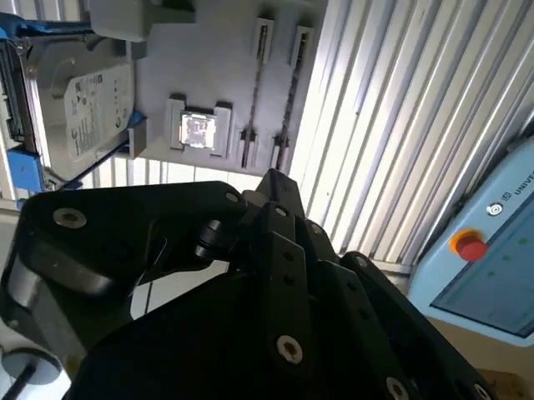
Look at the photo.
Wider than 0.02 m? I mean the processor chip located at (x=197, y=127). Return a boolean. true
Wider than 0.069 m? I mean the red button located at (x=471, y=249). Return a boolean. false
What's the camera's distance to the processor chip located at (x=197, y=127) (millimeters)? 334
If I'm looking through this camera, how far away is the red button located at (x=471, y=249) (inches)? 14.3
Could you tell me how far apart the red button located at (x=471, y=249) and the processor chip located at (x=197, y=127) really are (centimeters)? 32.7
